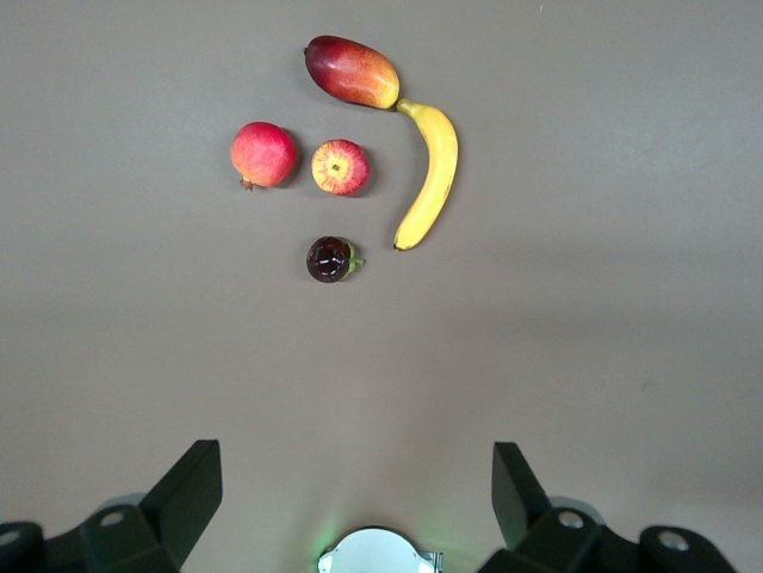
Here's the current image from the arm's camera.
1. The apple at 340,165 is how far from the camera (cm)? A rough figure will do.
56 cm
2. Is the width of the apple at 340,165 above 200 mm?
no
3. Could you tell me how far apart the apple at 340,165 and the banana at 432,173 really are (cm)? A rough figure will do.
12 cm
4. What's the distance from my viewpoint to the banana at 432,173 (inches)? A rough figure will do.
23 in
